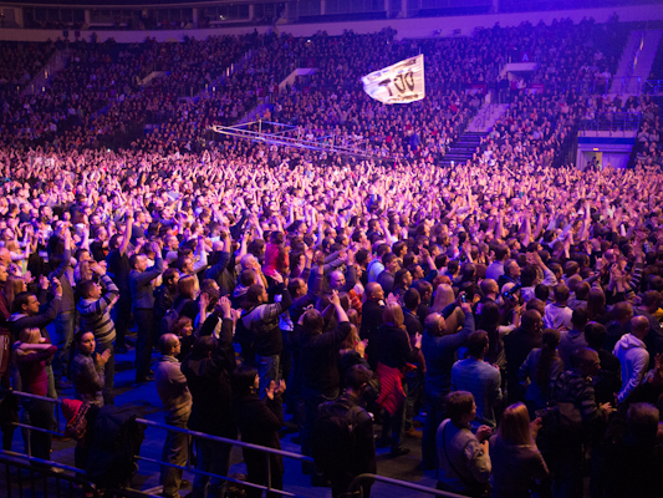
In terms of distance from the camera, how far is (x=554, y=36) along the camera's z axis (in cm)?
3400

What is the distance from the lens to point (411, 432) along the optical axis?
6.58 meters

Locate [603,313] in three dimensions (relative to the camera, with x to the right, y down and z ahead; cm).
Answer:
(264, 62, 630)

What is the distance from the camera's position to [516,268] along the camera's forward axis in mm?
7477

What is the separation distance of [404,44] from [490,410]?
35797mm

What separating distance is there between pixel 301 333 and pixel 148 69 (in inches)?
1626

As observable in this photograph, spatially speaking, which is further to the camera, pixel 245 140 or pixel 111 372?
pixel 245 140

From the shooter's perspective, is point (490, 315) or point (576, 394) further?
point (490, 315)

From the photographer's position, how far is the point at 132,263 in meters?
7.77

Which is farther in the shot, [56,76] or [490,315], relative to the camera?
[56,76]

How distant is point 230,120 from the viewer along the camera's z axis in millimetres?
34183

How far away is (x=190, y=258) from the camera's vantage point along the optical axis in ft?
26.3

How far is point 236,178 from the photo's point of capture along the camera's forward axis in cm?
1890

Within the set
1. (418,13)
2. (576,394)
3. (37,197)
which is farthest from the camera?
(418,13)

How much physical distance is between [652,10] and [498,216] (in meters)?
29.6

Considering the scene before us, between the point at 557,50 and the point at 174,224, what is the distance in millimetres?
27560

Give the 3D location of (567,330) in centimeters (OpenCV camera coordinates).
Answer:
(199, 69, 549)

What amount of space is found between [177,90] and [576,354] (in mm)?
37417

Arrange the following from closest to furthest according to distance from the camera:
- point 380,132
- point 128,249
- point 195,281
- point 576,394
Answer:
point 576,394 < point 195,281 < point 128,249 < point 380,132

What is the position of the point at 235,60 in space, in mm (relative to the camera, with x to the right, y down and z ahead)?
(-6027, -11889, 42075)

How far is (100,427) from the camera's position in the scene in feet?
14.1

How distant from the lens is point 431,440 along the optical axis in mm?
5635

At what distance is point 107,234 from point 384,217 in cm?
479
